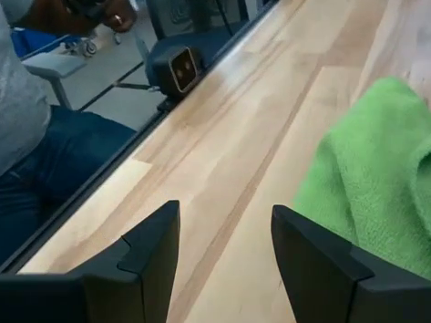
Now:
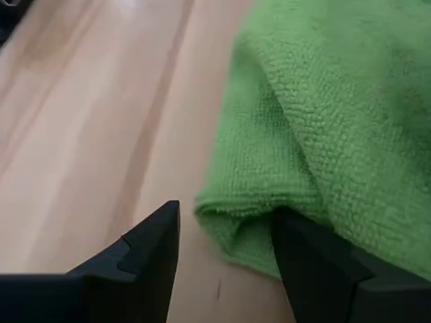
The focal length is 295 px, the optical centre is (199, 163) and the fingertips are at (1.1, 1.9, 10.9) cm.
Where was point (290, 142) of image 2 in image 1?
[343, 201]
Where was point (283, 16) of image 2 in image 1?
[354, 130]
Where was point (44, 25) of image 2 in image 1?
[198, 105]
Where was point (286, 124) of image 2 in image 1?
[343, 190]
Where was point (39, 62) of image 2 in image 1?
[191, 126]
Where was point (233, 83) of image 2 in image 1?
[316, 161]
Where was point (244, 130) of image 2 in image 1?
[318, 188]
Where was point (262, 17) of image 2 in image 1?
[342, 128]
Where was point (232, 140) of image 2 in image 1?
[310, 189]
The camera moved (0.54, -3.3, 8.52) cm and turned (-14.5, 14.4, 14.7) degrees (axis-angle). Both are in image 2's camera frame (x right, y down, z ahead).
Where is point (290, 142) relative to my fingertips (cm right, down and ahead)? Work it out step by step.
Same point in image 1: (343, 201)
Lens distortion: small
With the camera's turn undone = (343, 201) rotated by (14.5, -14.4, -14.7) degrees = (257, 100)
Parallax in y = 100 - 142 = -42 px
Pixels from centre = 100 - 163 = -63 px
Depth = (focal length * move down - pixels from centre * move ahead) / parallax = (295 * (-3.3) - (-63) * 8.52) / (-42) = (-973.5 - (-536.76)) / (-42) = -436.74 / (-42) = 10.4 cm
Right of the camera = (x - centre x) * depth / focal length = (290 - 199) * 10.4 / 295 = 3.2 cm
Down from the camera = (y - centre y) * depth / focal length = (142 - 163) * 10.4 / 295 = -0.7 cm
From the fingertips = (right, down, depth) - fingertips = (3.2, -0.7, 10.4) - (1.1, 1.9, 10.9) = (2.1, -2.6, -0.5) cm
Would the fingertips close on that exact spot? no
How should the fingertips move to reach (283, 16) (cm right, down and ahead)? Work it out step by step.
Same point in image 1: (354, 130)
Lens distortion: small
With the camera's turn undone = (354, 130) rotated by (14.5, -14.4, -14.7) degrees = (255, 28)
Parallax in x = 255 - 283 = -28 px
Pixels from centre = 255 - 199 = 56 px
Depth = (focal length * move right - pixels from centre * move ahead) / parallax = (295 * 0.54 - 56 * 8.52) / (-28) = (159.3 - 477.12) / (-28) = -317.82 / (-28) = 11.4 cm
Right of the camera = (x - centre x) * depth / focal length = (283 - 199) * 11.4 / 295 = 3.2 cm
Down from the camera = (y - centre y) * depth / focal length = (16 - 163) * 11.4 / 295 = -5.7 cm
From the fingertips = (right, down, depth) - fingertips = (3.2, -5.7, 11.4) - (1.1, 1.9, 10.9) = (2.1, -7.6, 0.5) cm
Would the fingertips close on that exact spot? no
